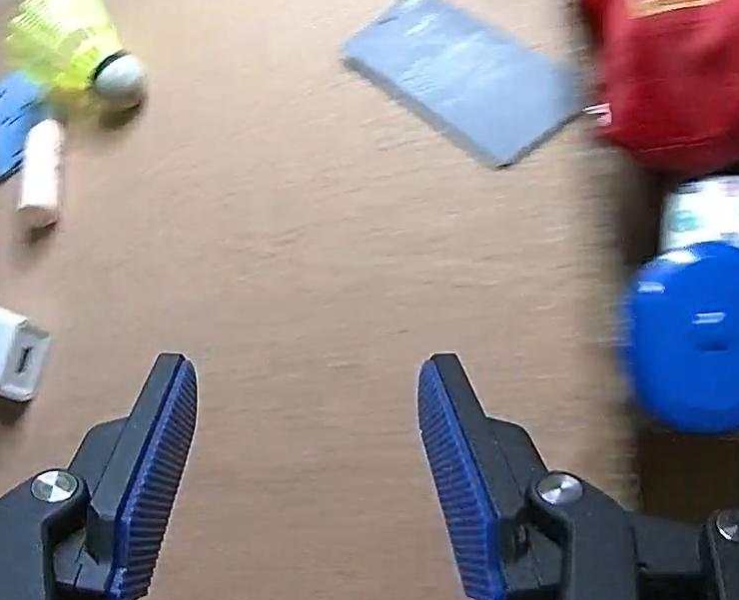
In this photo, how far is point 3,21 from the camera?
1.180 feet

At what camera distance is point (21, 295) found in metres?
0.268

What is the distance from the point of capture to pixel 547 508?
80 millimetres

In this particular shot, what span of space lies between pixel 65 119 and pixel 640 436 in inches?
12.26

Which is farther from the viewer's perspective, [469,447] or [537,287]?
[537,287]

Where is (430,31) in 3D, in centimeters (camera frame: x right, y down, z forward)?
(2.8, -11.4, 24.7)

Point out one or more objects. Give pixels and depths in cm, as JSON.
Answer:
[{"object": "flat grey pack", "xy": [460, 88], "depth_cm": 23.5}, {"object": "pink bottle", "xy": [42, 174], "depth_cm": 26.7}, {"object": "yellow shuttlecock", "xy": [66, 39], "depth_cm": 26.3}, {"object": "blue card", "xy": [6, 117], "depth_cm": 30.8}, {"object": "blue-lidded tub", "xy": [712, 336], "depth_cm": 13.6}]

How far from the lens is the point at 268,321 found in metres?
0.228

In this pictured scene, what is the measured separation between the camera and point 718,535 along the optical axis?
0.239ft

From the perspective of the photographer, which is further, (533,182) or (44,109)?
(44,109)

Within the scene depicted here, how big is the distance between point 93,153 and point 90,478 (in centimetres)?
24.6

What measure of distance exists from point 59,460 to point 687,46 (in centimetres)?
27.9

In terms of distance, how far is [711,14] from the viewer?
0.151m

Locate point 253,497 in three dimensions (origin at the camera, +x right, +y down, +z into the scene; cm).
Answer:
(-3.9, 7.1, 20.9)

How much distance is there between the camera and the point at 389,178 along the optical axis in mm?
232

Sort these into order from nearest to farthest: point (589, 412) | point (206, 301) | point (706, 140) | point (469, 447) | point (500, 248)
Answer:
point (469, 447) < point (706, 140) < point (589, 412) < point (500, 248) < point (206, 301)

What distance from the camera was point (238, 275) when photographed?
0.237 meters
